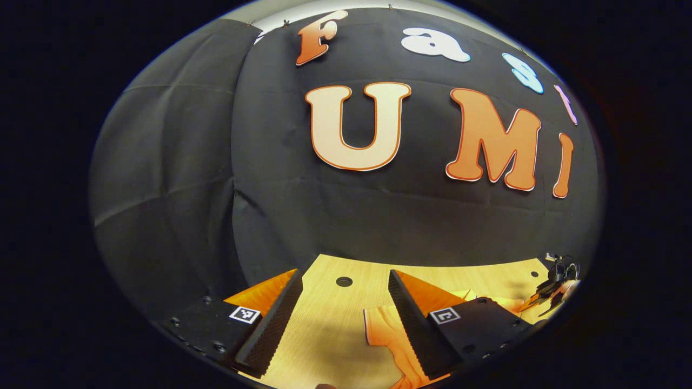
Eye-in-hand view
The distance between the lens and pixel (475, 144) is 37 cm.
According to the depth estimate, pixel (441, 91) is 35 cm from the camera.
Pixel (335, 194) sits 60 cm from the camera.
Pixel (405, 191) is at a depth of 52 cm.
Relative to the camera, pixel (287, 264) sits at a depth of 68 cm.
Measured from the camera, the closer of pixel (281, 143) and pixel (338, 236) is pixel (281, 143).
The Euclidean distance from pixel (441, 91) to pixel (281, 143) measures 57 cm.
